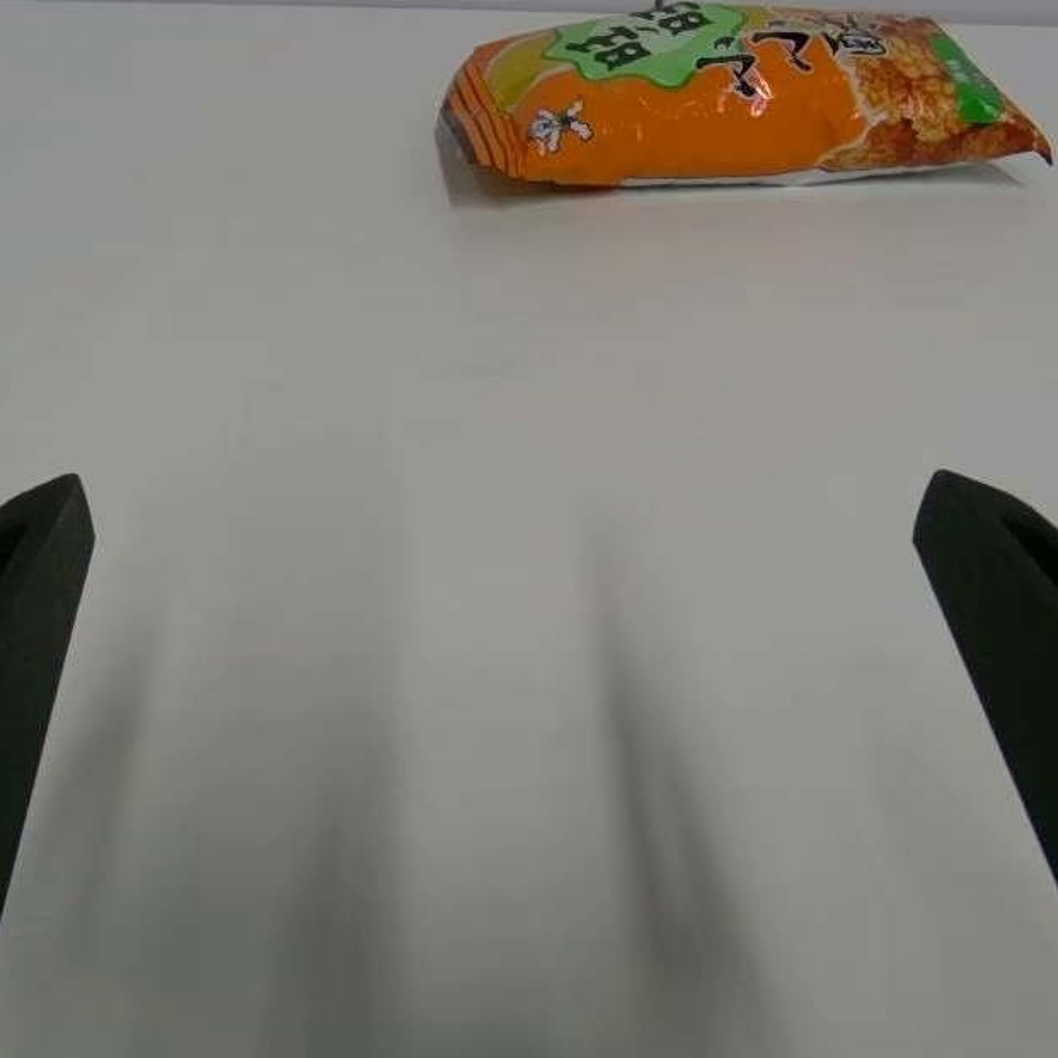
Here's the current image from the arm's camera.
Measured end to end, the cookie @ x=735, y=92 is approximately 21 cm.
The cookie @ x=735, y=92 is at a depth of 39 cm.
